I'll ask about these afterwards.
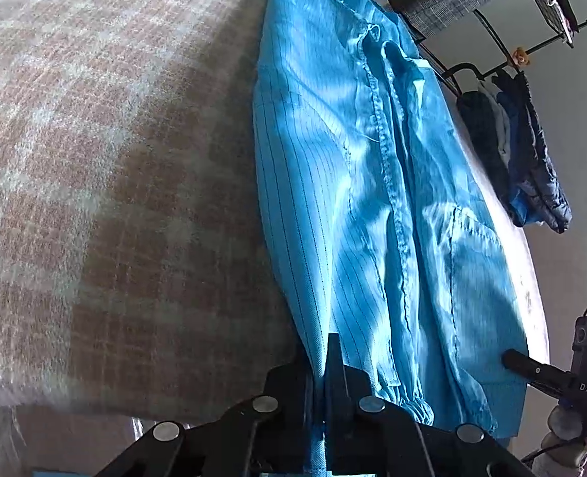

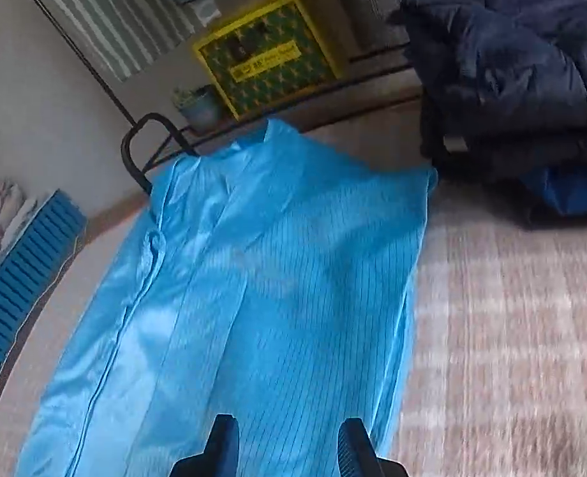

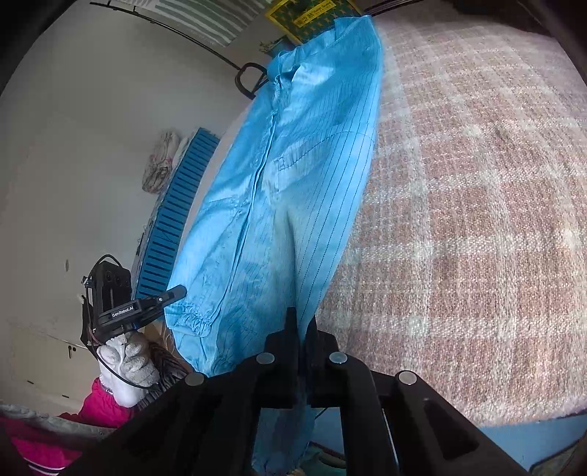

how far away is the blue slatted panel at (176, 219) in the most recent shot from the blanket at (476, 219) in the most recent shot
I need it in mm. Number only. 1967
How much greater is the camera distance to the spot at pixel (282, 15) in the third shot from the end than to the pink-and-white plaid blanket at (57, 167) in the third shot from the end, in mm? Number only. 100
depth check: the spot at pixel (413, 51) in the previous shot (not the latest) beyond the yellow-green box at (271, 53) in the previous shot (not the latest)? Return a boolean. False
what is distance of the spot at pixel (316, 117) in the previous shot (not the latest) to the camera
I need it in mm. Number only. 1421
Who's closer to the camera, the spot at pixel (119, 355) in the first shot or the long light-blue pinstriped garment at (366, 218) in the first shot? spot at pixel (119, 355) in the first shot
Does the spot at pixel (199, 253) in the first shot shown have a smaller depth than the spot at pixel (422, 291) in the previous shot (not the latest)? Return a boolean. True
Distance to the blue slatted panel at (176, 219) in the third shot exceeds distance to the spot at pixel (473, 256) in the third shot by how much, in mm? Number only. 1616
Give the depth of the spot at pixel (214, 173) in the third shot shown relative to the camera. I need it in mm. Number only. 530
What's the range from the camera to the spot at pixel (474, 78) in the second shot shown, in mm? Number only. 227
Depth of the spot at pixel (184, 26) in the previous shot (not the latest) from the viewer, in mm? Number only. 985
